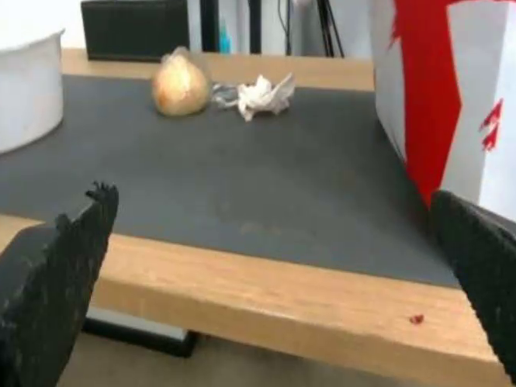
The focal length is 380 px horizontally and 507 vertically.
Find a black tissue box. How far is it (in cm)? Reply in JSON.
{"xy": [124, 29], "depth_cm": 81.6}
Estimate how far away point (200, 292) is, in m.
0.272
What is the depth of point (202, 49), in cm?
107.2
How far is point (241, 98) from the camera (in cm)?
52.9
